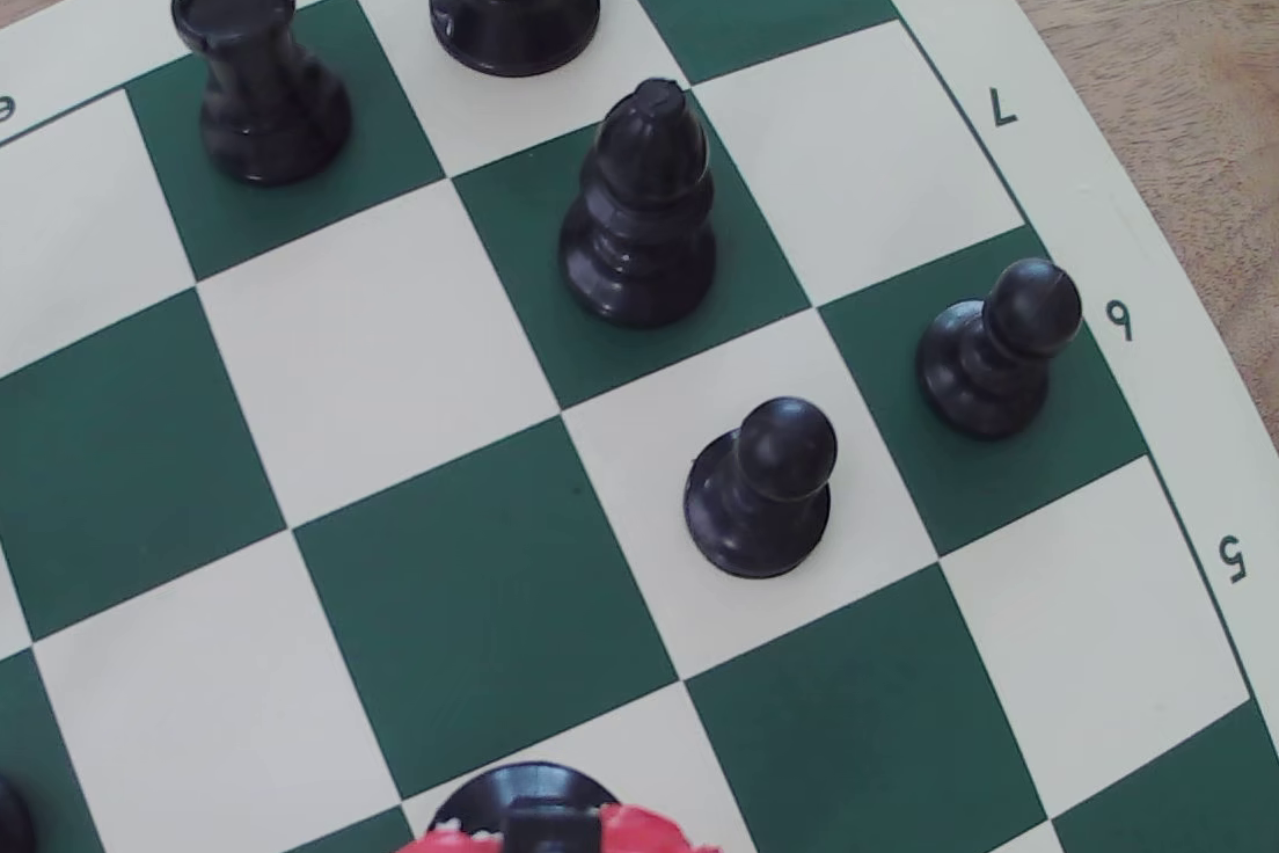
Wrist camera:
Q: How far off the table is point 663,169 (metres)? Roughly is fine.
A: It's 0.04 meters up.
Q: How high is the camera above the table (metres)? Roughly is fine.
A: It's 0.18 meters up.
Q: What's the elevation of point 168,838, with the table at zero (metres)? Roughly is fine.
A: Its height is 0.00 meters.
